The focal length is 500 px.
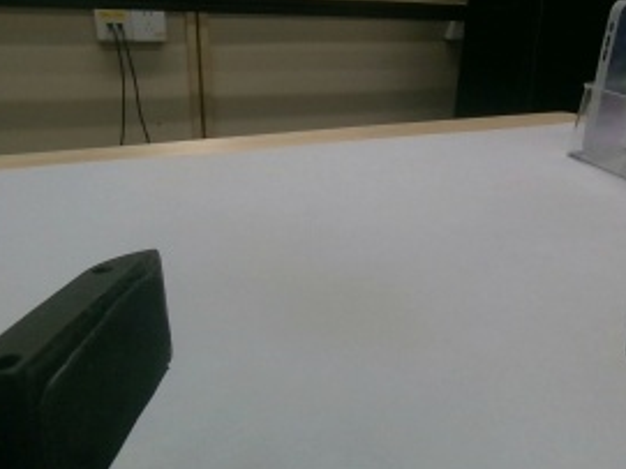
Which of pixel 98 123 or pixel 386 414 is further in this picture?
pixel 98 123

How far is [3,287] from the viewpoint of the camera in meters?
0.27

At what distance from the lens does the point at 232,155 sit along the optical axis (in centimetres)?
44.4

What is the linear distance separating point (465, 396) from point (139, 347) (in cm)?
17.1

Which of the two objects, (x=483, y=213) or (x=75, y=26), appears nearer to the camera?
(x=483, y=213)

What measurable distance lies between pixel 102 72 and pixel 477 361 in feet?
4.54

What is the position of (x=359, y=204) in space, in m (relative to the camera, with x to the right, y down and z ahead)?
(0.035, -0.022, 0.376)

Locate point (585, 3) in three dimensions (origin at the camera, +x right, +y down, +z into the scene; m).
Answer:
(0.668, -0.566, 1.179)

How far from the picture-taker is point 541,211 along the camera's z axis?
38.2 centimetres

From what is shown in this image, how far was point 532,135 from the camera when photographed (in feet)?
1.81

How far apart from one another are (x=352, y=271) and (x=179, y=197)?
14.8 cm

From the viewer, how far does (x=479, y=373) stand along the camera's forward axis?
22.7 cm

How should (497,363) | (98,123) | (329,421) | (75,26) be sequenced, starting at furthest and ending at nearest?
(98,123)
(75,26)
(497,363)
(329,421)

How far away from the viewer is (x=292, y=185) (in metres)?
0.40

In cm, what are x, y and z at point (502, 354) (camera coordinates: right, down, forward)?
(9.3, 5.9, 23.8)

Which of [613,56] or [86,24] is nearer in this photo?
[613,56]

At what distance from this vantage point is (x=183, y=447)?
0.19 meters

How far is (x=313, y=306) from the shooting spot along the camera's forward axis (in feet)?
0.88

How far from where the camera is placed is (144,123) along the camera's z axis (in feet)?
4.87

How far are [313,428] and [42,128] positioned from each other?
1408 millimetres

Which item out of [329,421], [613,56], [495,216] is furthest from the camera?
[613,56]

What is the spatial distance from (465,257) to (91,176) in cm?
28.2
